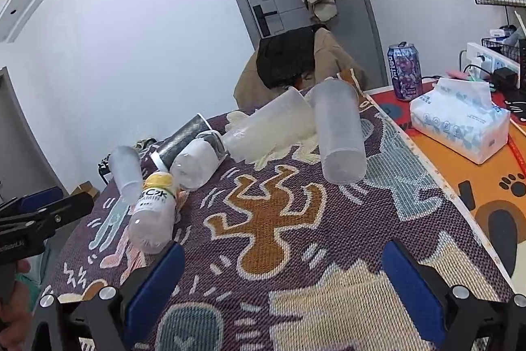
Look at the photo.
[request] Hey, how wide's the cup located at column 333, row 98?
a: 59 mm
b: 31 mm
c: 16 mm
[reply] a: 59 mm
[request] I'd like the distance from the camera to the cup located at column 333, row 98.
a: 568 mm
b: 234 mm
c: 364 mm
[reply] c: 364 mm
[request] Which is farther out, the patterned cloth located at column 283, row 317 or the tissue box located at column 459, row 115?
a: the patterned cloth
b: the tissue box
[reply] b: the tissue box
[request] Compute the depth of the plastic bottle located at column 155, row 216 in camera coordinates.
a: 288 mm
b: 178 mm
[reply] a: 288 mm
